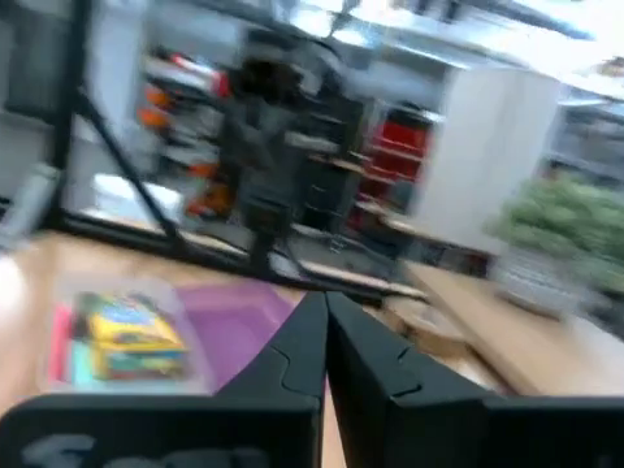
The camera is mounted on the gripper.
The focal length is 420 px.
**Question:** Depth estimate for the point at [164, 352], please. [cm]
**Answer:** The camera is 36.1 centimetres from the point at [164, 352].

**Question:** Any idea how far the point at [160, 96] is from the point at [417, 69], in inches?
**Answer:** They're about 112.8 inches apart.

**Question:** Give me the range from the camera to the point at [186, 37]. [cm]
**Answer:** About 367.3 centimetres from the camera.

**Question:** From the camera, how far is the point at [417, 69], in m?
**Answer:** Its depth is about 4.355 metres.

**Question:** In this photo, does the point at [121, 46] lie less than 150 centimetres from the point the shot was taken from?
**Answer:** No.

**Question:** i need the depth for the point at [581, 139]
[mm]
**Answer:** The depth is 4739 millimetres.

